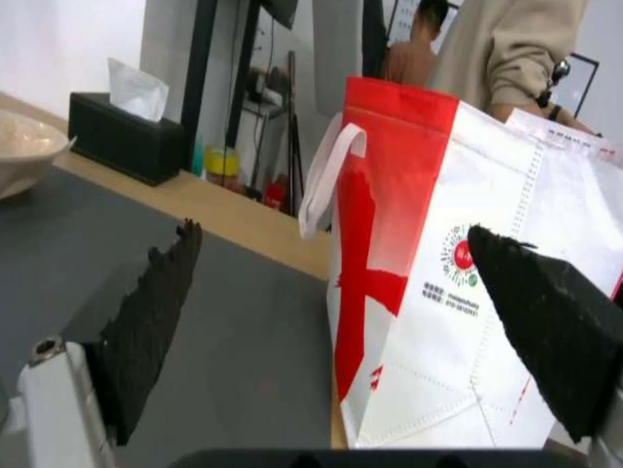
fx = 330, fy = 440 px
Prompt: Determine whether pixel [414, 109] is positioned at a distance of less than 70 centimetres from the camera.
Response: Yep.

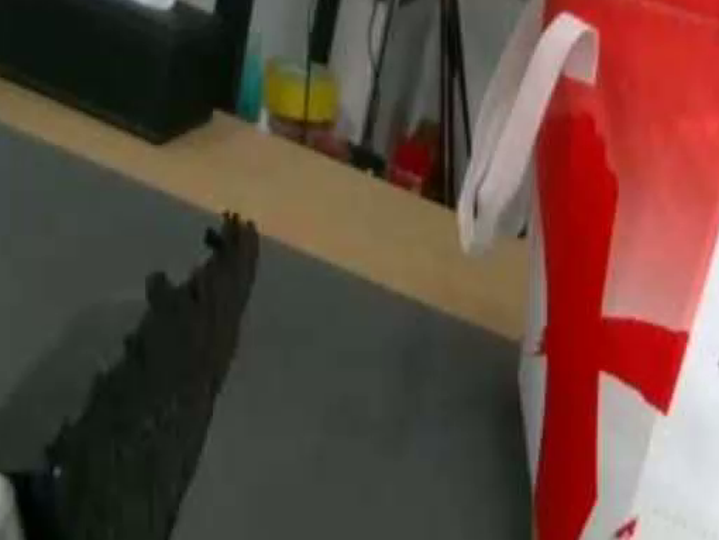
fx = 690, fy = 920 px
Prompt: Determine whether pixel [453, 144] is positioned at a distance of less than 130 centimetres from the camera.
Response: Nope.

